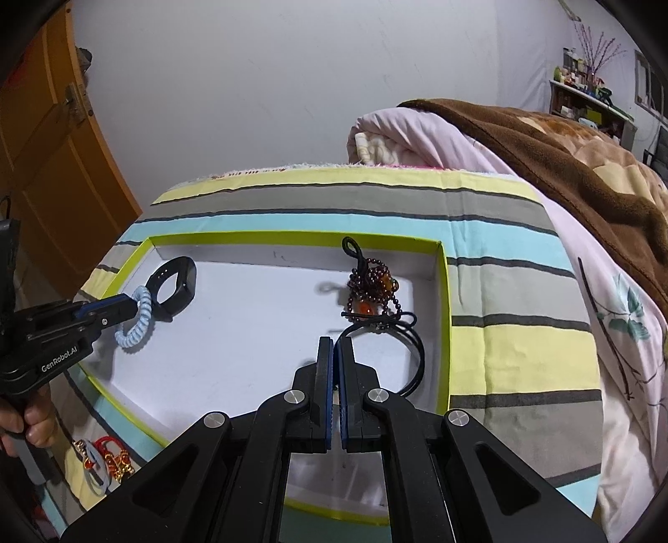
lens-to-spot at x=517, y=199 distance	8.3 inches
the spot at x=231, y=94 camera depth	33.4 inches
depth to the spot at x=317, y=204	9.9 inches
